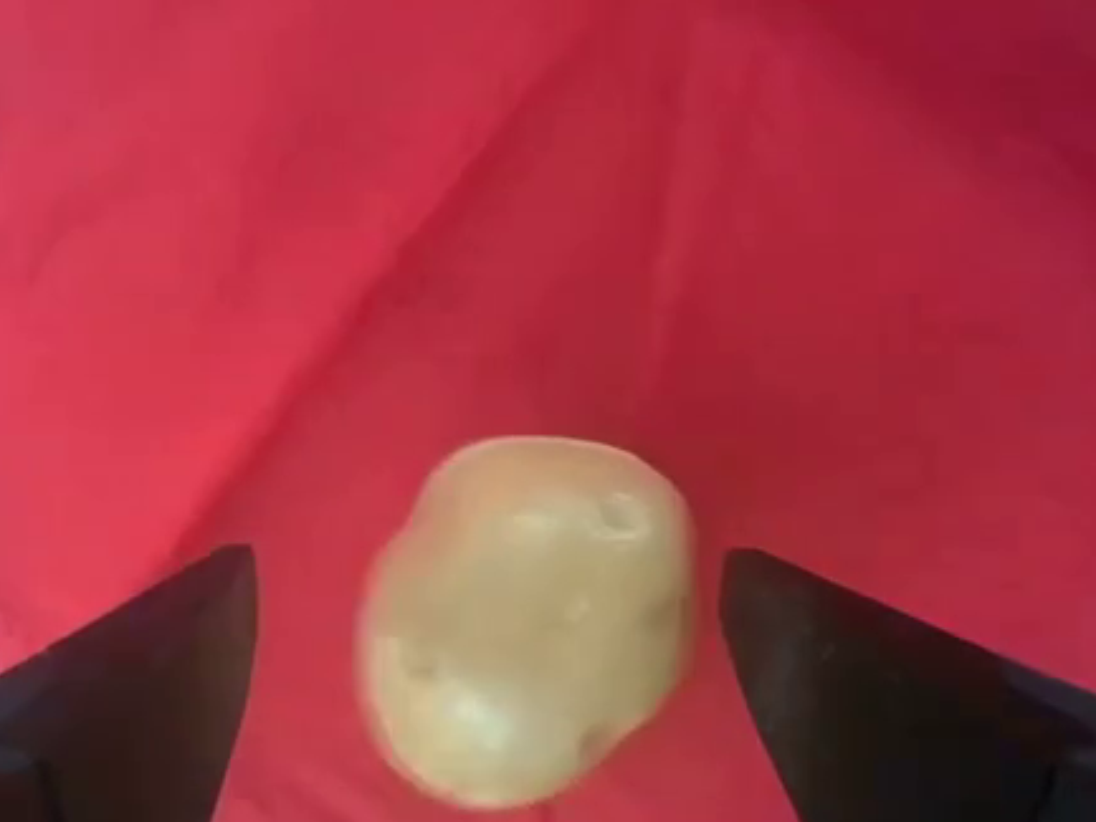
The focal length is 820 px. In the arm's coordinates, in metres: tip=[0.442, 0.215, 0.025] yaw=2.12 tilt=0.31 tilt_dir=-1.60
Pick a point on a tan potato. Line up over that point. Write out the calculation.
Tan potato: at (525, 620)
Going straight down, the gripper lands at: (508, 581)
Offset right in the image ≈ 0.003 m
Offset up in the image ≈ -0.003 m
Image right, in the arm's axes = (cos(yaw), sin(yaw)) = (cos(2.12), sin(2.12)) = (-0.522, 0.853)
Image up, in the arm's axes = (-sin(yaw), cos(yaw)) = (-0.853, -0.522)
Move = offset right × image right + offset up × image up = 0.003 × (-0.522, 0.853) + (-0.003) × (-0.853, -0.522) = (0.001, 0.004) m
New position = tip + move = (0.442, 0.215) + (0.001, 0.004) = (0.443, 0.219) m
Distance to move = √(0.001² + 0.004²) = 0.004 m
Lined up to begin with (within 0.02 m)? 0.004 < 0.02, so yes
